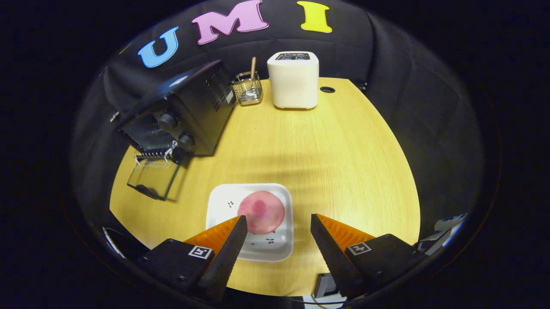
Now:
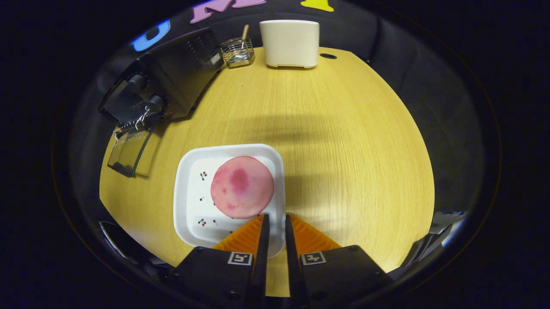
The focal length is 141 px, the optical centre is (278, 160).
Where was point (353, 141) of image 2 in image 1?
[343, 176]
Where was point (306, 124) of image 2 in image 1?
[307, 164]
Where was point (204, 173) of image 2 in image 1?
[231, 202]
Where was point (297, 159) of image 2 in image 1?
[301, 192]
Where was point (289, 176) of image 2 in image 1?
[294, 205]
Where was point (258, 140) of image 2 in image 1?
[272, 179]
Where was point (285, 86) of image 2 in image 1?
[290, 130]
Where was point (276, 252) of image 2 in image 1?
[285, 257]
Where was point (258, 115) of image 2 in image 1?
[271, 157]
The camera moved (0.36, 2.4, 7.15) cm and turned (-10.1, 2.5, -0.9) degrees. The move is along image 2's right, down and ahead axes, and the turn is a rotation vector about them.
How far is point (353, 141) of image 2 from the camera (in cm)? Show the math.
In image 1: (343, 176)
Lens distortion: too large to triangulate
Estimated depth: about 18.1 cm
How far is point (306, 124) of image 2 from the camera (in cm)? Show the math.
In image 1: (307, 164)
Lens distortion: too large to triangulate
Estimated depth: about 19.7 cm
